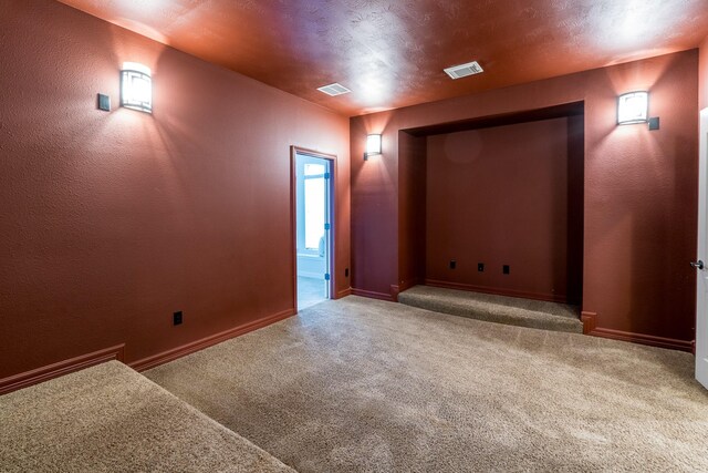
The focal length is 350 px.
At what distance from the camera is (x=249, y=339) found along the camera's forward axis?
136 inches

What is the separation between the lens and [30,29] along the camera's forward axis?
219 centimetres

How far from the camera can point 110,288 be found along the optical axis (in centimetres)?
261

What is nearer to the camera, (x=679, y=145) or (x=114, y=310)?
(x=114, y=310)

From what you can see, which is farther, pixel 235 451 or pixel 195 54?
pixel 195 54

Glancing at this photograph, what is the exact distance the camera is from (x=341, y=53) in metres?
3.03

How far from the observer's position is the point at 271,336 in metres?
3.55

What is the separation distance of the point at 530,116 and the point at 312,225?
4.15 metres

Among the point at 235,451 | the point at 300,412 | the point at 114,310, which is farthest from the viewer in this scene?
the point at 114,310

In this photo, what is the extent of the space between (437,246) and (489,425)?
3.40 m

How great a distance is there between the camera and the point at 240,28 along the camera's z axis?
2.62 m

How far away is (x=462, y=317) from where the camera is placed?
4219 millimetres

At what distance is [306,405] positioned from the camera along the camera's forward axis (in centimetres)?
227

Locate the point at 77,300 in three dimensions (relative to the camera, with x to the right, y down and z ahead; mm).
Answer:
(-1948, 453, 2451)

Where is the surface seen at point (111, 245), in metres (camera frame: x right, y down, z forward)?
(-1.82, 0.07, 2.61)

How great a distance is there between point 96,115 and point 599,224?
4.49 meters

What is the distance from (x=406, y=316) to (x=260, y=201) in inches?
86.2

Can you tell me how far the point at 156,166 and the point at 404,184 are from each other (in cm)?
308

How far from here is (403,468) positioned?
1.71m

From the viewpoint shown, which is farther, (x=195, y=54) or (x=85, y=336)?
(x=195, y=54)

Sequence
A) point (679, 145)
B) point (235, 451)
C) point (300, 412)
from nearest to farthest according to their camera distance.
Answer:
point (235, 451) → point (300, 412) → point (679, 145)

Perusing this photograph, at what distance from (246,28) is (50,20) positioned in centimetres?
123

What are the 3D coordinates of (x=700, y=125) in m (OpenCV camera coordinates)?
(2.57, -0.82, 2.57)
